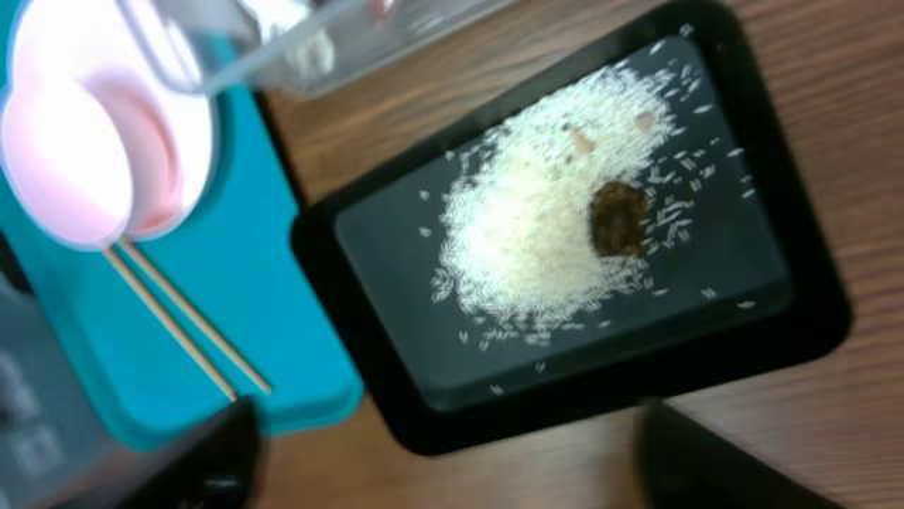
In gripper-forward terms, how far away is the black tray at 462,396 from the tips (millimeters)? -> 188 mm ahead.
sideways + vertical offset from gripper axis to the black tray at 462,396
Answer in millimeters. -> It's 9 mm to the right and 162 mm down.
